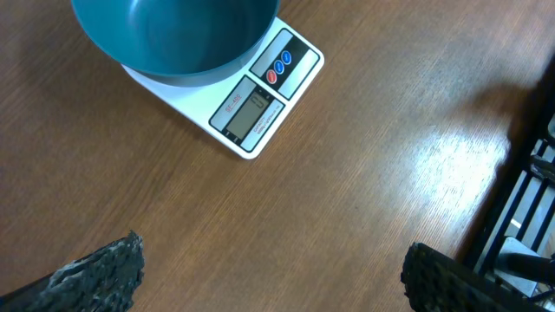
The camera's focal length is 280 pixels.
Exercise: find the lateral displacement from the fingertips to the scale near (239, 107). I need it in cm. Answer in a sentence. Relative to the jaws, the side-to-side position of the scale near (239, 107) is 4.1cm left.
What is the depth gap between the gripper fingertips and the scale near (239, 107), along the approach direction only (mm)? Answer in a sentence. The approach-axis offset between the TCP and the scale near (239, 107) is 222mm.
